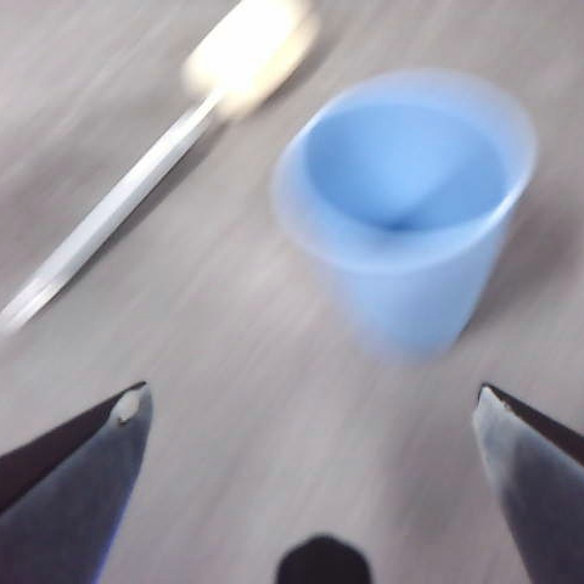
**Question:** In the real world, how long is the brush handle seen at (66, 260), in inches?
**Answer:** 7.8 inches

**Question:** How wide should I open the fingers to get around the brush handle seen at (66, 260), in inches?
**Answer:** 0.7 inches

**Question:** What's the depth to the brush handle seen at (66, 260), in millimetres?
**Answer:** 313 millimetres

